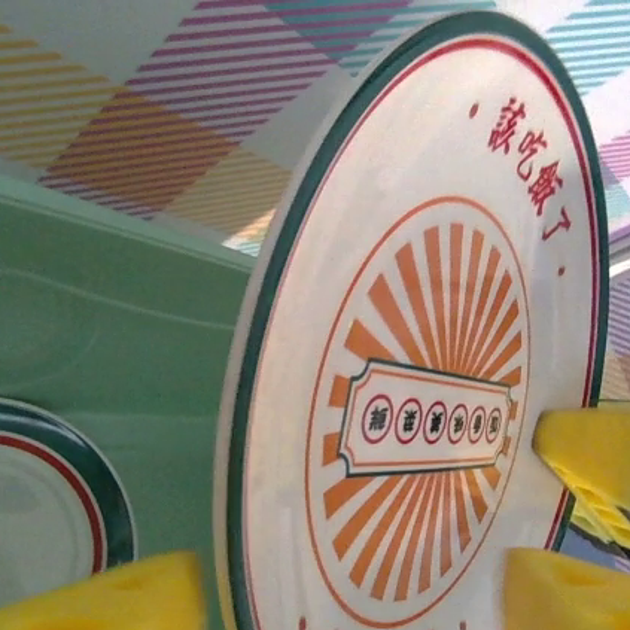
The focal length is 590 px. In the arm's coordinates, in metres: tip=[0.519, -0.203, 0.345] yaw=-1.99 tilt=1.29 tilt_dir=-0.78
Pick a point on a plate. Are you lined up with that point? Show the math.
Plate: at (423, 306)
Going straight down, the gripper lands at: (266, 601)
Offset right in the image ≈ 0.018 m
Offset up in the image ≈ 0.066 m
Image right, in the arm's axes = (cos(yaw), sin(yaw)) = (cos(-1.99), sin(-1.99)) = (-0.407, -0.913)
Image up, in the arm's axes = (-sin(yaw), cos(yaw)) = (0.913, -0.407)
Move = offset right × image right + offset up × image up = 0.018 × (-0.407, -0.913) + 0.066 × (0.913, -0.407) = (0.053, -0.043) m
Target = tip + move = (0.519, -0.203) + (0.053, -0.043) = (0.572, -0.246) m
Distance to move = √(0.053² + (-0.043)²) = 0.068 m
Lined up (within 0.02 m)? 0.068 ≥ 0.02, so no
